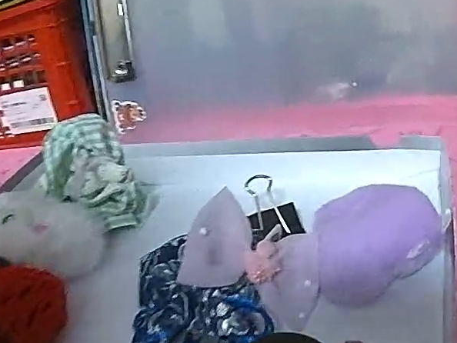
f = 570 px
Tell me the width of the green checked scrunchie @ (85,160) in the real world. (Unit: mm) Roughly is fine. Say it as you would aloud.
fifty-two millimetres
